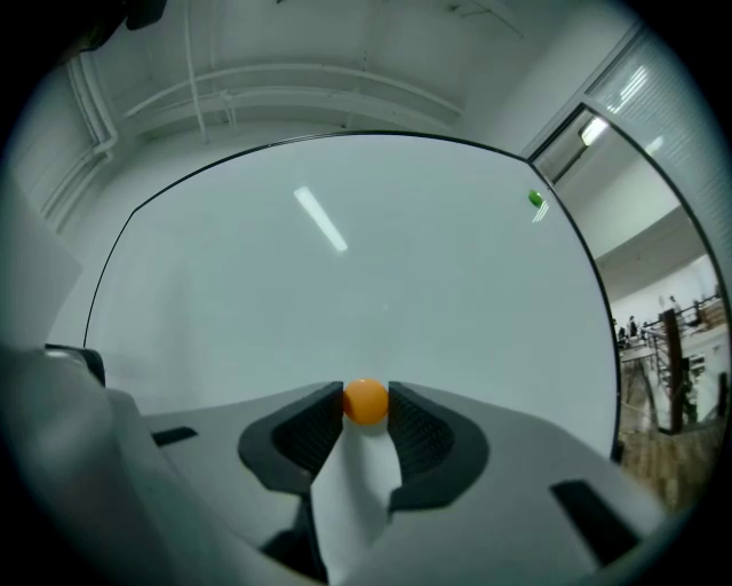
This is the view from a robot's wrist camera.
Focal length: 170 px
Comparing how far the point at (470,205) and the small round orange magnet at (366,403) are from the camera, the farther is the point at (470,205).
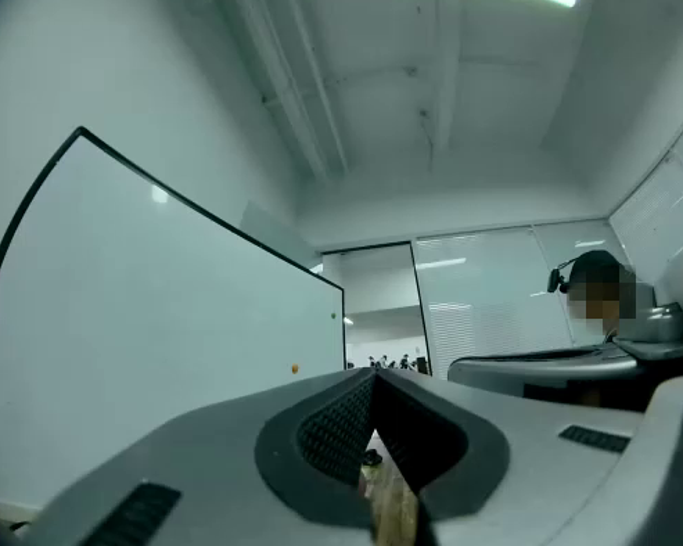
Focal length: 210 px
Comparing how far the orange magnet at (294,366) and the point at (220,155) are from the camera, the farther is the point at (220,155).
